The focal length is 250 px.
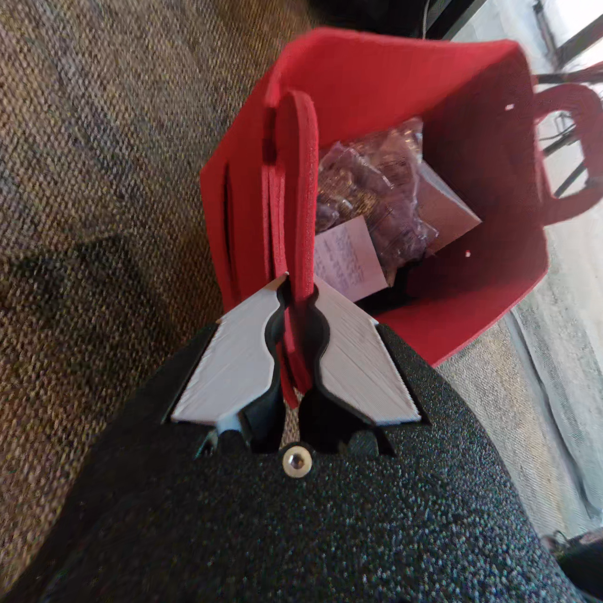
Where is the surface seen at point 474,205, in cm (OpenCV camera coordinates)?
(22.4, -12.5, 32.8)

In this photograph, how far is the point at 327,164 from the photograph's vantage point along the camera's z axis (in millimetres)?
272

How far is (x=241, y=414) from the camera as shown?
6.5 cm

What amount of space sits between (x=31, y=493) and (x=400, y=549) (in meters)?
0.451

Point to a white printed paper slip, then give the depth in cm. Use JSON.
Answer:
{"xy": [345, 258], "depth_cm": 26.2}

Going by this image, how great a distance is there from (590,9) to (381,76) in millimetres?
2079

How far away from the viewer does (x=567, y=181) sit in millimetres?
894

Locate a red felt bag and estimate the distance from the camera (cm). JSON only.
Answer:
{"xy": [375, 81], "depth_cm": 21.4}

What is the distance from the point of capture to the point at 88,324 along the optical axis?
33.6 cm

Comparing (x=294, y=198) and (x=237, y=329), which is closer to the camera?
(x=237, y=329)

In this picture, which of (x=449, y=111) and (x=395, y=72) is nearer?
(x=395, y=72)

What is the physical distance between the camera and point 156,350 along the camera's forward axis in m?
0.364

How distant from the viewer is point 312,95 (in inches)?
7.87

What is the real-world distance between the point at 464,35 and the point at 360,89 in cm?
109.9

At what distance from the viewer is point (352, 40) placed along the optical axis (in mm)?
168

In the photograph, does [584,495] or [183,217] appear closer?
[183,217]

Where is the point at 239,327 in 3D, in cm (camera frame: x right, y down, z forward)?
(-2.3, 1.0, 9.5)

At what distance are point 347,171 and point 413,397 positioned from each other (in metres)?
0.254

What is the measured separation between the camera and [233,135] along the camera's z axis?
184 millimetres
